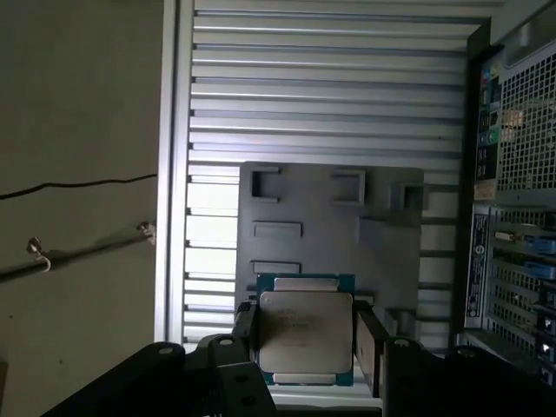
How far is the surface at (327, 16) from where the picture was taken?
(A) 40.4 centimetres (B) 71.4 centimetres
A

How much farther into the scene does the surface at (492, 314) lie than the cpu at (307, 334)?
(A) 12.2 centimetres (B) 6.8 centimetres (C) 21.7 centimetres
C

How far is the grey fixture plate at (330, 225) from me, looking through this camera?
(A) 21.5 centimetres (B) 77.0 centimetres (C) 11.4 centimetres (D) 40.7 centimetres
D

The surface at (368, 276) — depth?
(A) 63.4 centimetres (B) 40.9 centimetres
B

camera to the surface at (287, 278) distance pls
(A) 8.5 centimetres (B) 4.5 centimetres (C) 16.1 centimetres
C

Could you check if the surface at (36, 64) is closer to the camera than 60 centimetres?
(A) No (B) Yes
A

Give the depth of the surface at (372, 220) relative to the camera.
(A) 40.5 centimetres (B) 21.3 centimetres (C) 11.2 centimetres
A

